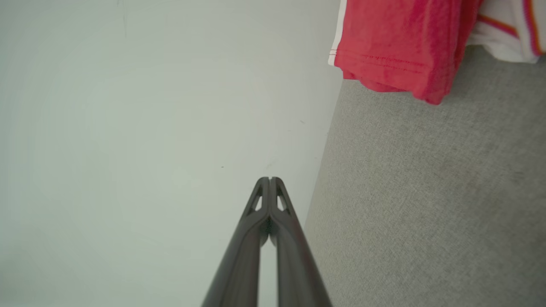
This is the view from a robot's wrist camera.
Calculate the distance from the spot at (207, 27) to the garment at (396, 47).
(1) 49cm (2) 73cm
(1)
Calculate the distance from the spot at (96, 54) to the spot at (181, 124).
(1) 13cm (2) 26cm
(2)
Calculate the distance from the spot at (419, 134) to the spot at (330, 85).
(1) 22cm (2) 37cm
(2)
